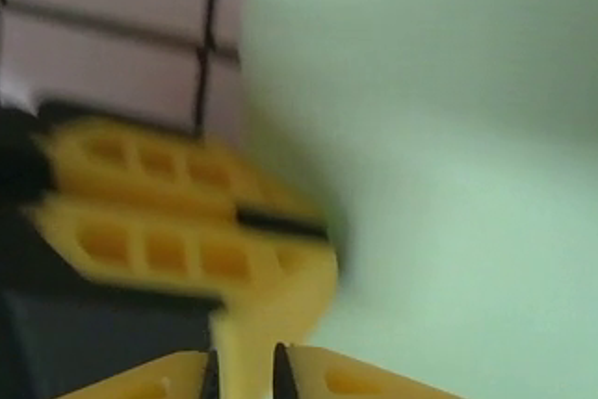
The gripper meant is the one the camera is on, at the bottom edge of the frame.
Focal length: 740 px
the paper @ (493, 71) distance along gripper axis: 6.0 centimeters
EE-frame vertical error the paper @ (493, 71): 1.8 centimeters up
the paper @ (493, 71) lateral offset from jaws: 4.7 centimeters to the right
